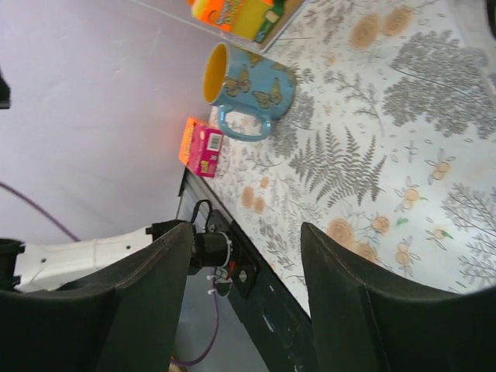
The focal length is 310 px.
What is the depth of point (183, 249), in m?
0.13
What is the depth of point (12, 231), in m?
0.68
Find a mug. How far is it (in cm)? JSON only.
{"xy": [243, 81], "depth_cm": 40.2}
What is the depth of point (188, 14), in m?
0.64
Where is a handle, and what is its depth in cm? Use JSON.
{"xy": [225, 108], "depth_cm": 42.3}
